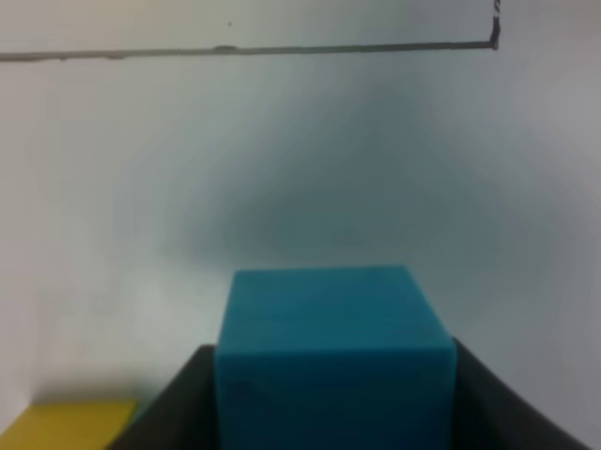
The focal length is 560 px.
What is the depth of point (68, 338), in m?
0.21
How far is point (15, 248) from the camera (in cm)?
20.8
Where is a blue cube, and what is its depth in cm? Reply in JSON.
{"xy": [336, 358], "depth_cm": 9.5}
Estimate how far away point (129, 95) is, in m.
0.20
